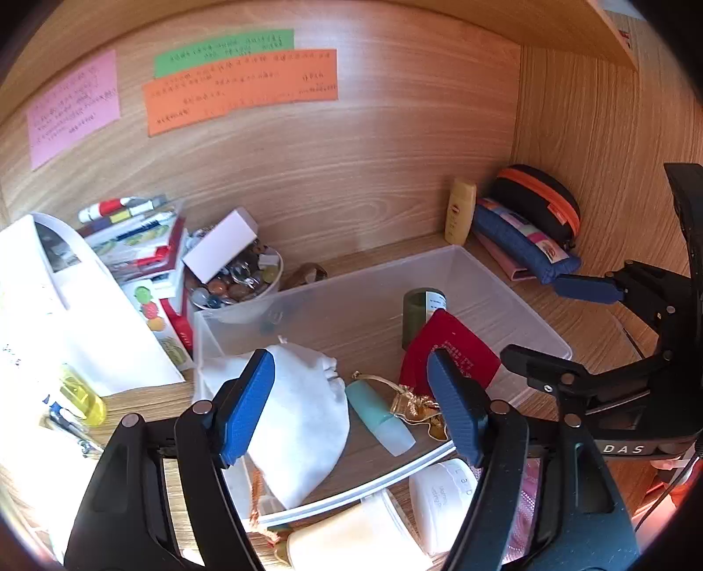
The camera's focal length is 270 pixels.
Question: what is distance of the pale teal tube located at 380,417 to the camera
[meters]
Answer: 0.182 m.

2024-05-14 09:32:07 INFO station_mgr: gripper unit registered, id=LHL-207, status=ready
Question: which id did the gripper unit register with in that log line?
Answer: LHL-207

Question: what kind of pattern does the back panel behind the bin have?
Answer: Wood grain

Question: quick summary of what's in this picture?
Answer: A wooden desk nook with a clear plastic bin holding a few small items, surrounded by clutter such as books, pouches and cups, with dark gripper arms in the foreground.

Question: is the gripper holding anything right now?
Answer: No, the jaws in the foreground are open and don't appear to be gripping anything.

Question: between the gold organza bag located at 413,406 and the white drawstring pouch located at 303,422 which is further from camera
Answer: The gold organza bag.

